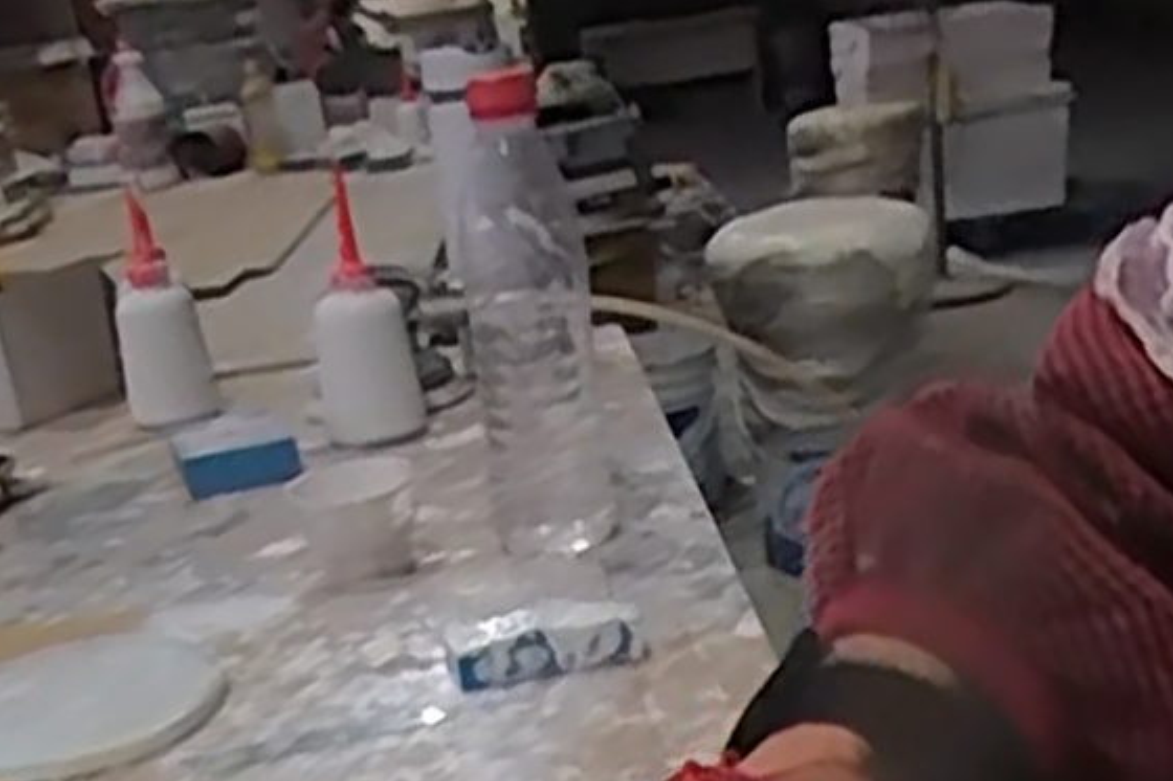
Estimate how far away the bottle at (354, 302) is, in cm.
105.3
